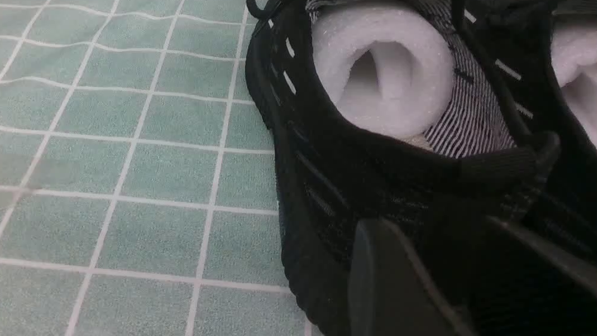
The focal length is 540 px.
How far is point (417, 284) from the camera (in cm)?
9.0
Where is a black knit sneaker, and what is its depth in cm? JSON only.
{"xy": [354, 175], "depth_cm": 18.7}
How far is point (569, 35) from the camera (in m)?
0.237
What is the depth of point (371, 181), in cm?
18.2
